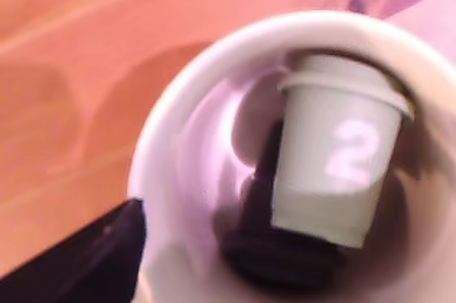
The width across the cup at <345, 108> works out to 1.1 inches.
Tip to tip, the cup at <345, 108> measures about 1.8 inches.
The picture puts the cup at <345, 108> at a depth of 6.3 inches.
